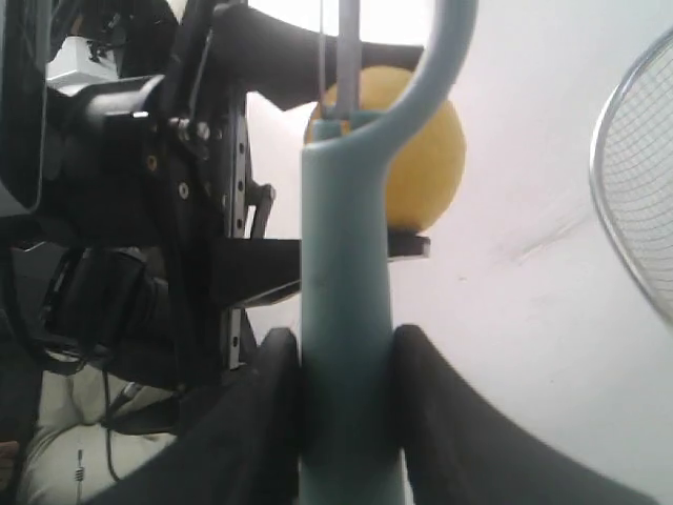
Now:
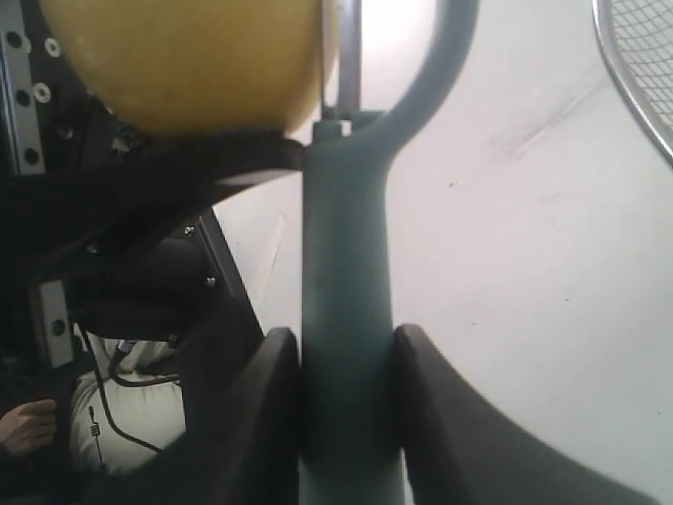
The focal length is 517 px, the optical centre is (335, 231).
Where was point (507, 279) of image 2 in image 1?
[504, 361]
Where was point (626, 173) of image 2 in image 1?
[602, 287]
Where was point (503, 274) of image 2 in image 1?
[501, 357]
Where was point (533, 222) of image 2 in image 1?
[528, 317]
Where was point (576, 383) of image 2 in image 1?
[558, 451]
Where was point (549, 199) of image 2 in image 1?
[542, 300]
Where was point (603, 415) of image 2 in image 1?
hidden
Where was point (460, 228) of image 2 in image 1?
[466, 316]
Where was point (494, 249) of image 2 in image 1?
[495, 336]
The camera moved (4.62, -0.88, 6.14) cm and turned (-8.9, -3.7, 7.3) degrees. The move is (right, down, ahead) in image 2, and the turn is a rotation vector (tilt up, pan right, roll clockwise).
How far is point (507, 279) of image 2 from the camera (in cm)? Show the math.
Match in image 1: (504, 361)
Lens distortion: small
Without the rotation = (504, 361) rotated by (8.9, 3.7, -7.3) degrees = (548, 256)
Shift in x = 548 - 507 = 41 px
Pixels from centre = 548 - 335 = 213 px
Depth = (focal length * move right - pixels from centre * move ahead) / shift = (517 * 4.62 - 213 * 6.14) / 41 = (2388.54 - 1307.82) / 41 = 1080.72 / 41 = 26.4 cm
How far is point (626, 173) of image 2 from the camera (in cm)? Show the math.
Match in image 1: (602, 287)
Lens distortion: small
Without the rotation = (602, 287) rotated by (8.9, 3.7, -7.3) degrees = (646, 169)
Shift in x = 646 - 626 = 20 px
Pixels from centre = 646 - 335 = 311 px
Depth = (focal length * move right - pixels from centre * move ahead) / shift = (517 * 4.62 - 311 * 6.14) / 20 = (2388.54 - 1909.54) / 20 = 479 / 20 = 23.9 cm
